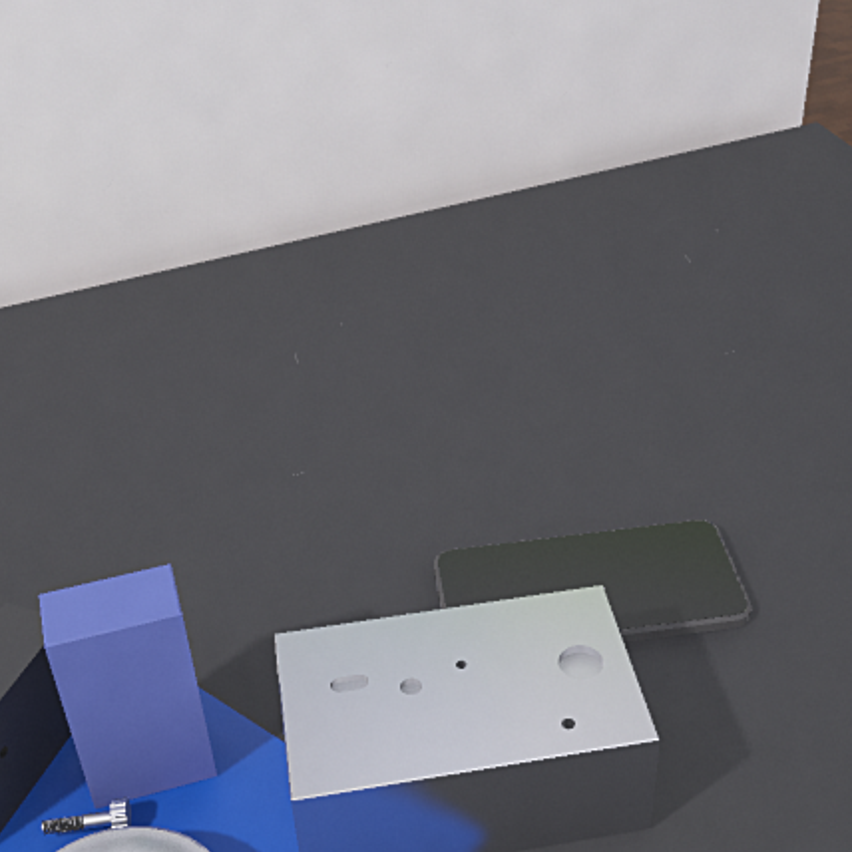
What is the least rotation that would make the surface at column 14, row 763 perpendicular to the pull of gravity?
89°
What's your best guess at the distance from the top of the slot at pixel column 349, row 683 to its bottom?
3 millimetres
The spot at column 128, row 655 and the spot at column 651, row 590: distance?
251 millimetres
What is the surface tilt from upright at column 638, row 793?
0°
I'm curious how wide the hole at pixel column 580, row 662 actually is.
18 millimetres
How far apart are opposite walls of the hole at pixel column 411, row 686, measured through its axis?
9 millimetres
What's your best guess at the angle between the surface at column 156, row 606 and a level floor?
1°
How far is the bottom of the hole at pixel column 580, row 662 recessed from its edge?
5 millimetres
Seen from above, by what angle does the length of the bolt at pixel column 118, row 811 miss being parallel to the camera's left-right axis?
7°
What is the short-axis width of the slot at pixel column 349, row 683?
8 millimetres
